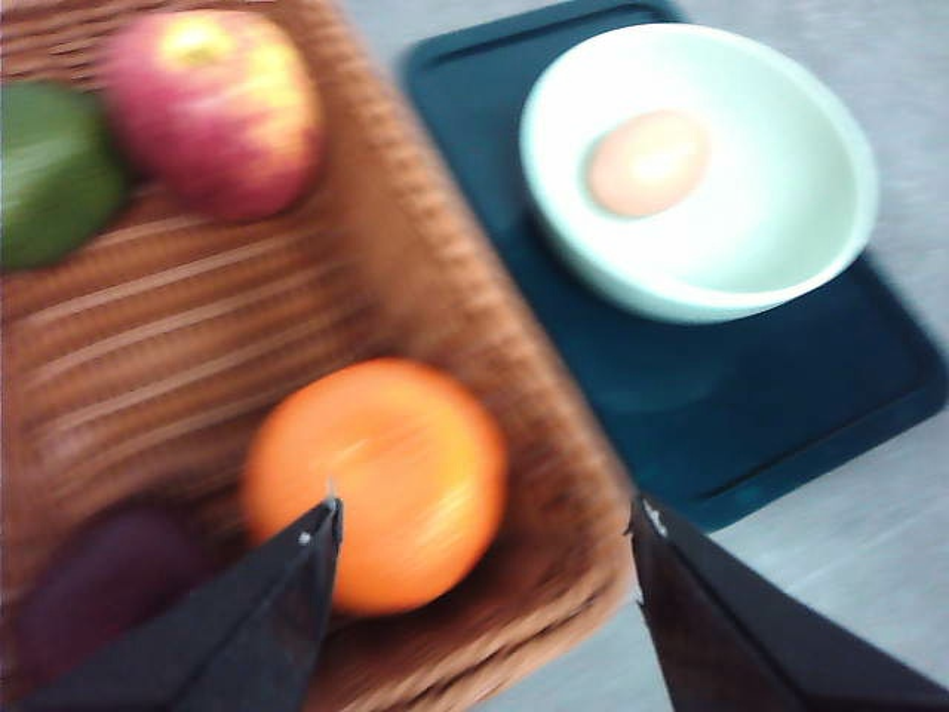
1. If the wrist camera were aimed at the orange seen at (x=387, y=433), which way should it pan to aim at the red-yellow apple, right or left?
left
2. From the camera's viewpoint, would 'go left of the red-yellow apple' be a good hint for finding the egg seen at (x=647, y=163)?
no
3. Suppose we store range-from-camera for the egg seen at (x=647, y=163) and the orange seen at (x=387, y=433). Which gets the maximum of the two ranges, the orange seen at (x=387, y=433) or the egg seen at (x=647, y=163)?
the egg
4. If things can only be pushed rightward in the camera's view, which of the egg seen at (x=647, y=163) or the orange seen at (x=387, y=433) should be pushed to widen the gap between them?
the egg
